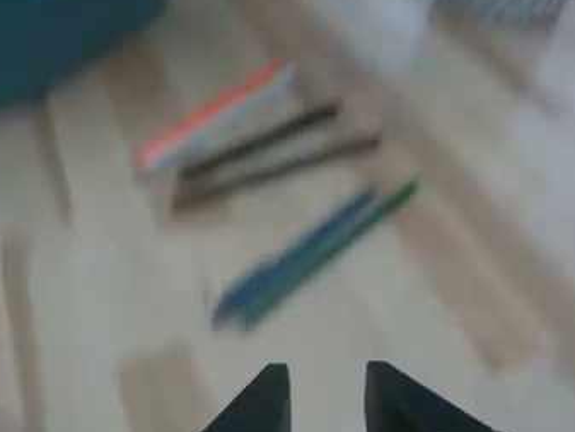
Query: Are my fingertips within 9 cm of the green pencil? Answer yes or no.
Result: no
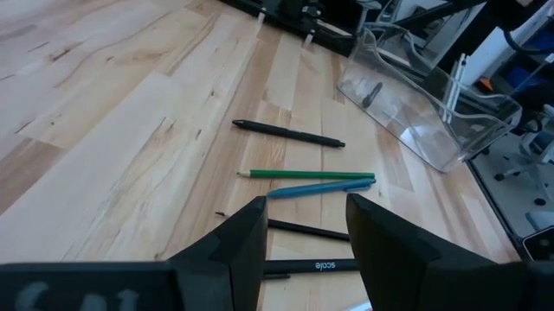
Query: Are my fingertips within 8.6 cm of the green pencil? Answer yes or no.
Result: no
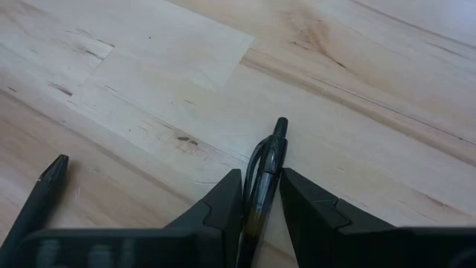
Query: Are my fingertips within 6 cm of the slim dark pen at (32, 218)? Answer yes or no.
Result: no
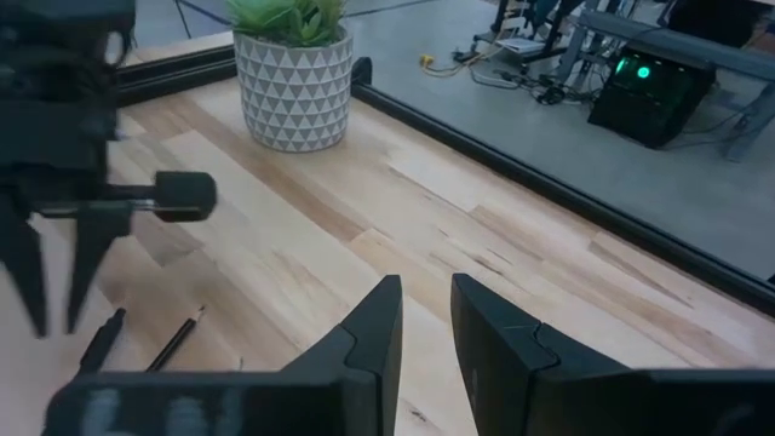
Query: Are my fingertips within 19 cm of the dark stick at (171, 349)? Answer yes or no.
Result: no
